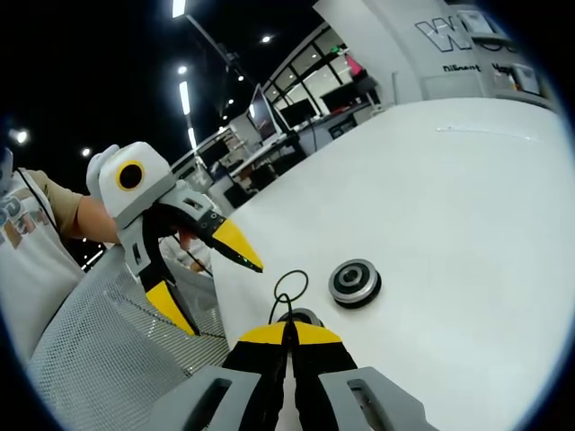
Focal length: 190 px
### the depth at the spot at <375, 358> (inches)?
Roughly 3.9 inches

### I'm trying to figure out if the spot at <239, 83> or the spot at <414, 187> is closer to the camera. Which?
The spot at <414, 187>

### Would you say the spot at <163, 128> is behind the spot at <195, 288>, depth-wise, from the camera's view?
Yes

